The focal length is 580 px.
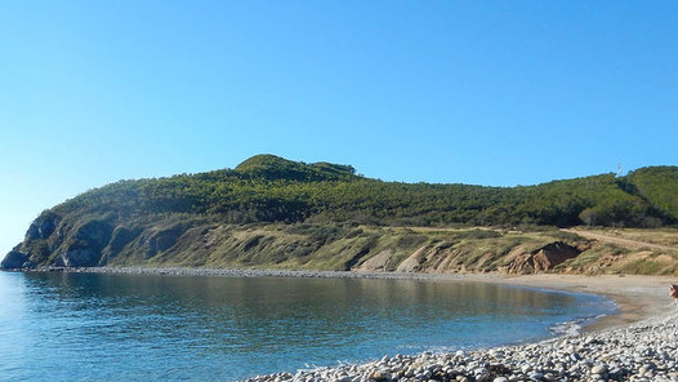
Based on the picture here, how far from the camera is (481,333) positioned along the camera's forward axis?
77.1ft

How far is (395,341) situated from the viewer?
21.6 m

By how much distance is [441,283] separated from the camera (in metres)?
58.8

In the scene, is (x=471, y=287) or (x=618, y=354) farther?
(x=471, y=287)

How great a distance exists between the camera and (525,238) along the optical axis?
70107 millimetres

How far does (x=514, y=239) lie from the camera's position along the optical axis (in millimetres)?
69745

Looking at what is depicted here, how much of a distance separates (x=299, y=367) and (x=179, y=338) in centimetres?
796

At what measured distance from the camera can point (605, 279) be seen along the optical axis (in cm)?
5224

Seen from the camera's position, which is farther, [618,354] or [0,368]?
[0,368]

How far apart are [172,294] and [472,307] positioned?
1010 inches

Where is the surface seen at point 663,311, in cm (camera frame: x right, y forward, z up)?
(1697, 2977, -633)

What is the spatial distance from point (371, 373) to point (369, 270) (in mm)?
68703

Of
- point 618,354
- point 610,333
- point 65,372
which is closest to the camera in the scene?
point 618,354

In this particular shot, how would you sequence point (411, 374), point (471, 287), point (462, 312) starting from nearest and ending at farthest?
point (411, 374), point (462, 312), point (471, 287)

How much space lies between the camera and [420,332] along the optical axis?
24024 mm

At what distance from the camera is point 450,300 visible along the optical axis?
39.2 metres

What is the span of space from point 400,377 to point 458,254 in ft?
209

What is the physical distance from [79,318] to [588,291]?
3660cm

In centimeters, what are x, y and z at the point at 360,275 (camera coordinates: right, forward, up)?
(272, 7287, -1077)

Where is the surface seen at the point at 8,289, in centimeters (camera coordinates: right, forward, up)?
(-3385, 5949, -1019)

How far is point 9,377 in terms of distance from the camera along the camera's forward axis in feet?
53.2

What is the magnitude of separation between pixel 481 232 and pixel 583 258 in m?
18.3

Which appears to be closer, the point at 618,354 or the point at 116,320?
the point at 618,354
